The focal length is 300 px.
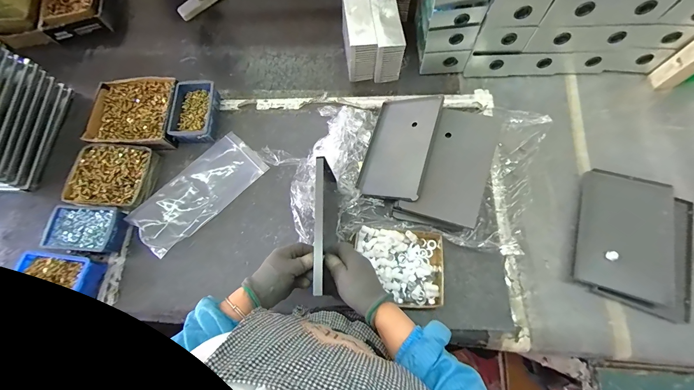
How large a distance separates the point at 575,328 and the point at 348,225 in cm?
47.2

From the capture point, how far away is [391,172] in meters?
0.638

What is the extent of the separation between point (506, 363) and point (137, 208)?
1108 millimetres

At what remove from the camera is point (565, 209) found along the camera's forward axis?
63.3 centimetres

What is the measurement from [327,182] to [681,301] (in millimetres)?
700

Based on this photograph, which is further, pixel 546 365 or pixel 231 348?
pixel 546 365

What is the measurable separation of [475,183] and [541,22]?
13.77 inches

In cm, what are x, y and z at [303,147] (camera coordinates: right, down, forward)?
(-10.8, -11.6, 74.4)

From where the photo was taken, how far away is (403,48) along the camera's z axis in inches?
26.54

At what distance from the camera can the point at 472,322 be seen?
1.876ft

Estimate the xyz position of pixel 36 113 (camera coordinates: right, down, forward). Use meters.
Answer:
(-0.812, -0.213, 0.794)

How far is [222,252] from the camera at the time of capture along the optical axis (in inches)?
26.01

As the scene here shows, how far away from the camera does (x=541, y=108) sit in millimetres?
711

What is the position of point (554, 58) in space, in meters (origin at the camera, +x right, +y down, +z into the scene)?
(0.478, -0.315, 0.698)

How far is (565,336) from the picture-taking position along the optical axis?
22.29 inches

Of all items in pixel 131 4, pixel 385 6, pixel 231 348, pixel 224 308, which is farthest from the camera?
pixel 131 4

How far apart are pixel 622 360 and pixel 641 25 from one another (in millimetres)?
649

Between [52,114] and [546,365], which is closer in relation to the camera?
[546,365]

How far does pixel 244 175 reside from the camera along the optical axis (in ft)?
2.284

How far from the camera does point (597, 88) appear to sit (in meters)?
0.736

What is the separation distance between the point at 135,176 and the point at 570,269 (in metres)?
0.962

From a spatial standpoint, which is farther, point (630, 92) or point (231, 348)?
point (630, 92)

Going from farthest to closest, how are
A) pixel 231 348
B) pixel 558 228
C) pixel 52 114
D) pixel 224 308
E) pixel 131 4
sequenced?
pixel 131 4
pixel 52 114
pixel 558 228
pixel 224 308
pixel 231 348
